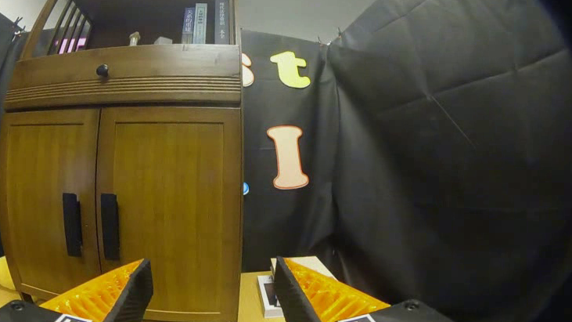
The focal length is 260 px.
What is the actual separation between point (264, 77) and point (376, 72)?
547 millimetres

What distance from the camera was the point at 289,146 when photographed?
1182 mm

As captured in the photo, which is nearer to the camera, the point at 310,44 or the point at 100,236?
the point at 100,236

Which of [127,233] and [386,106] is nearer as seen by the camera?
[127,233]

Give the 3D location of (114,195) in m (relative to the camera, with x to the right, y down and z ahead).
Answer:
(-0.295, 0.072, 0.361)

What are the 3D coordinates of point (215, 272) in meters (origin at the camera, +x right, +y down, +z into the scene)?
(-0.120, 0.241, 0.421)

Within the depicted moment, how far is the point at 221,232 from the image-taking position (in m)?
0.425

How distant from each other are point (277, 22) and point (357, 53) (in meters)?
0.581

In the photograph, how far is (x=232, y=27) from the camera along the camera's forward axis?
52.3 cm

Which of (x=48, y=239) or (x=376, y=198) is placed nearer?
(x=48, y=239)

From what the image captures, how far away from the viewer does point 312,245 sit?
3.787 ft

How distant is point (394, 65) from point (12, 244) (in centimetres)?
136.9

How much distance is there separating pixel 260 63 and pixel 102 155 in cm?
101.3

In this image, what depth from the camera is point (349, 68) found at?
112.0 centimetres

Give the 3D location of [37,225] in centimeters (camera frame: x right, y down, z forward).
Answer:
(-50.3, 16.5, 31.3)

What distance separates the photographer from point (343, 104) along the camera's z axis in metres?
1.165

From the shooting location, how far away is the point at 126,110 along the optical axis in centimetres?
38.9

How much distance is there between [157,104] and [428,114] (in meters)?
0.806

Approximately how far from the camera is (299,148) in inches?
47.04

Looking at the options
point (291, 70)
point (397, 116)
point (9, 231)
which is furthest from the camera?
point (291, 70)

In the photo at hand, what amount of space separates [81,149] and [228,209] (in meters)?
0.315

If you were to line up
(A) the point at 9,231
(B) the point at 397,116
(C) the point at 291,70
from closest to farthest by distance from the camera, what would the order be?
(A) the point at 9,231 < (B) the point at 397,116 < (C) the point at 291,70

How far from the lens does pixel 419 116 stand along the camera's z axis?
0.783m
